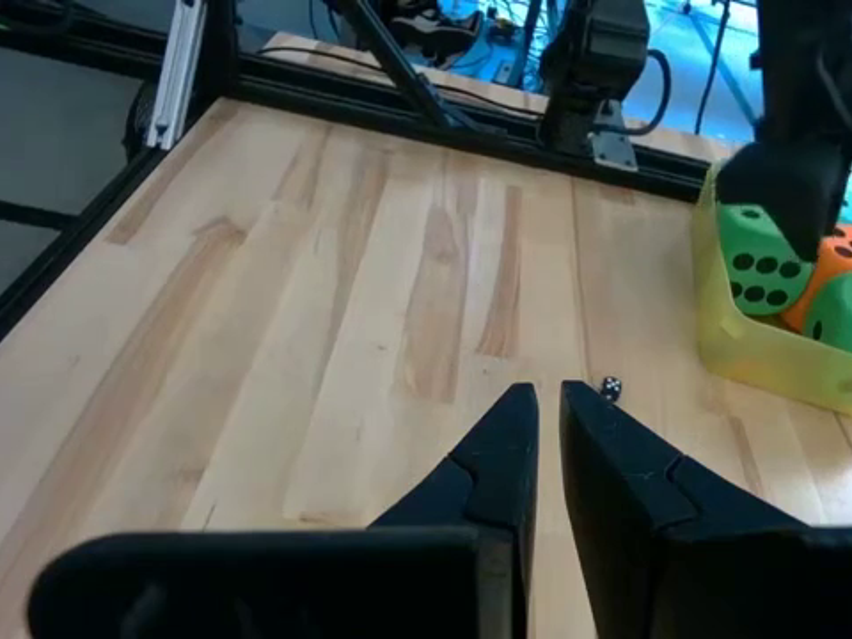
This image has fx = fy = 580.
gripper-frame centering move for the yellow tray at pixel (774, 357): 20.1 cm right / 13.3 cm down
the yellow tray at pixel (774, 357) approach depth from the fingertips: 31.7 cm
